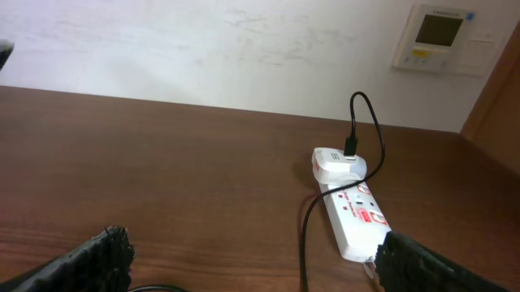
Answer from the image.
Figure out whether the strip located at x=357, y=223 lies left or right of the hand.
Going by the photo, right.

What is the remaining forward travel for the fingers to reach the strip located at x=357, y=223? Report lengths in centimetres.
I'd say 16.8cm.

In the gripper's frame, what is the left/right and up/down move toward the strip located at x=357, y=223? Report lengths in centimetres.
Move 11.4cm to the right and 13.8cm down.

